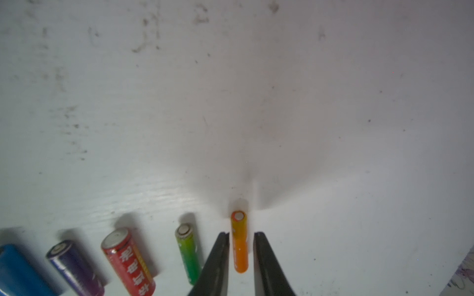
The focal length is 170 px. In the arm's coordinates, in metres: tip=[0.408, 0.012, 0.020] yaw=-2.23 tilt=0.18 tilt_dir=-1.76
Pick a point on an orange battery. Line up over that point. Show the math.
Orange battery: at (240, 243)
Going straight down, the gripper lands at: (236, 235)
Error right in the picture ≈ 0.002 m
Error up in the picture ≈ -0.006 m
Picture right, in the arm's axes = (cos(yaw), sin(yaw)) = (cos(-2.23), sin(-2.23)) = (-0.612, -0.790)
Picture up, in the arm's axes = (-sin(yaw), cos(yaw)) = (0.790, -0.612)
Move = error right × picture right + error up × picture up = 0.002 × (-0.612, -0.790) + (-0.006) × (0.790, -0.612) = (-0.006, 0.002) m
Target = tip + move = (0.408, 0.012) + (-0.006, 0.002) = (0.402, 0.014) m
Distance to move = √((-0.006)² + 0.002²) = 0.006 m
Lined up to begin with (within 0.02 m)? 0.006 < 0.02, so yes
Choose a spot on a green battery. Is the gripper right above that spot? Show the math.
Green battery: at (188, 252)
Going straight down, the gripper lands at: (236, 235)
Error right in the picture ≈ -0.029 m
Error up in the picture ≈ -0.008 m
Picture right, in the arm's axes = (cos(yaw), sin(yaw)) = (cos(-2.23), sin(-2.23)) = (-0.612, -0.790)
Picture up, in the arm's axes = (-sin(yaw), cos(yaw)) = (0.790, -0.612)
Move = error right × picture right + error up × picture up = -0.029 × (-0.612, -0.790) + (-0.008) × (0.790, -0.612) = (0.011, 0.028) m
Target = tip + move = (0.408, 0.012) + (0.011, 0.028) = (0.419, 0.040) m
Distance to move = √(0.011² + 0.028²) = 0.030 m
Lined up (within 0.02 m)? 0.030 ≥ 0.02, so no
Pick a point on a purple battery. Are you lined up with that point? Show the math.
Purple battery: at (74, 269)
Going straight down, the gripper lands at: (236, 235)
Error right in the picture ≈ -0.091 m
Error up in the picture ≈ -0.011 m
Picture right, in the arm's axes = (cos(yaw), sin(yaw)) = (cos(-2.23), sin(-2.23)) = (-0.612, -0.790)
Picture up, in the arm's axes = (-sin(yaw), cos(yaw)) = (0.790, -0.612)
Move = error right × picture right + error up × picture up = -0.091 × (-0.612, -0.790) + (-0.011) × (0.790, -0.612) = (0.047, 0.079) m
Target = tip + move = (0.408, 0.012) + (0.047, 0.079) = (0.455, 0.091) m
Distance to move = √(0.047² + 0.079²) = 0.092 m
Lined up (within 0.02 m)? 0.092 ≥ 0.02, so no
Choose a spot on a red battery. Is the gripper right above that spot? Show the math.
Red battery: at (128, 262)
Going straight down, the gripper lands at: (236, 235)
Error right in the picture ≈ -0.060 m
Error up in the picture ≈ -0.007 m
Picture right, in the arm's axes = (cos(yaw), sin(yaw)) = (cos(-2.23), sin(-2.23)) = (-0.612, -0.790)
Picture up, in the arm's axes = (-sin(yaw), cos(yaw)) = (0.790, -0.612)
Move = error right × picture right + error up × picture up = -0.060 × (-0.612, -0.790) + (-0.007) × (0.790, -0.612) = (0.031, 0.052) m
Target = tip + move = (0.408, 0.012) + (0.031, 0.052) = (0.439, 0.064) m
Distance to move = √(0.031² + 0.052²) = 0.061 m
Lined up (within 0.02 m)? 0.061 ≥ 0.02, so no
